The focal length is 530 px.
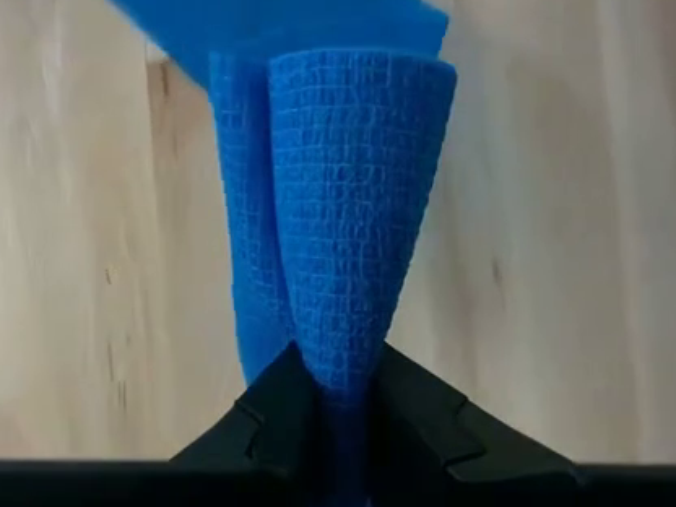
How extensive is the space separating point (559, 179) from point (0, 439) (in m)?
0.316

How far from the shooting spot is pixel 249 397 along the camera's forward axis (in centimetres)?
7.4

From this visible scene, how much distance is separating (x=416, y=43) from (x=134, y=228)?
166 millimetres

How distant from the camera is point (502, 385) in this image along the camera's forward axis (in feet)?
0.842

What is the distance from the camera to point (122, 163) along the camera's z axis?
10.40 inches

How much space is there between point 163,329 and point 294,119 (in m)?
0.206

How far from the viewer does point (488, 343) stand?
25.7cm

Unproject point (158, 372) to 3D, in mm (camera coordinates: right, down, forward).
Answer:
(-93, 61, 262)

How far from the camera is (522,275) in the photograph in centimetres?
25.7

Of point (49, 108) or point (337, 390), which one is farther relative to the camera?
point (49, 108)

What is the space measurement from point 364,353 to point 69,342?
0.235 meters

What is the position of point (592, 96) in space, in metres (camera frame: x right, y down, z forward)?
(0.117, -0.073, 0.257)

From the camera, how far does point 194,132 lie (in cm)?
26.3

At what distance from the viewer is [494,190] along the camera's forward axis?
258 millimetres

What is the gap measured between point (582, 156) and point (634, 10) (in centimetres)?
7.1

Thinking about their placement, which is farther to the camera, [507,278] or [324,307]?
[507,278]

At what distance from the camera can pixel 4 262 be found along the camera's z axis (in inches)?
10.47

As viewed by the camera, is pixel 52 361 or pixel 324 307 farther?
pixel 52 361

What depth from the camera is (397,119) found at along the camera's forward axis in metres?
0.079

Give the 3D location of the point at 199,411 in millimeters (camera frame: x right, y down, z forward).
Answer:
(-71, 81, 261)

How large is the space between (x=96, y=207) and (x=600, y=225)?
9.76 inches
